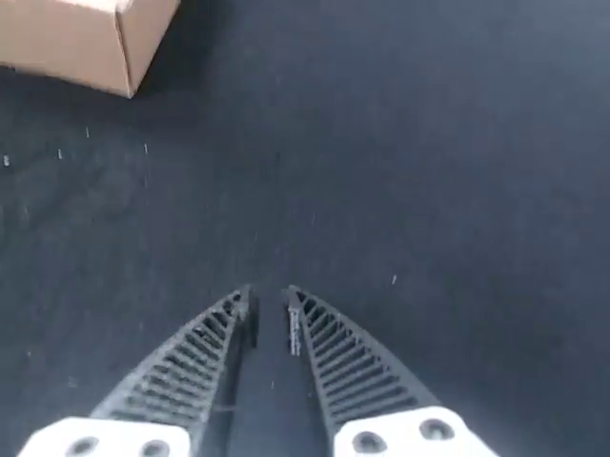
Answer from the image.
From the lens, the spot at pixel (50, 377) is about 16 cm away.
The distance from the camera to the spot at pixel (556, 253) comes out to 21 cm.
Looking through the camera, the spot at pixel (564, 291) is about 21 cm away.
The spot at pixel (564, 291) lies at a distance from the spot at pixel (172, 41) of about 24 cm.
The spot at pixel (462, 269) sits 20 cm from the camera.
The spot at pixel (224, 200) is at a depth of 20 cm.
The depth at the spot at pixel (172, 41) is 23 cm.
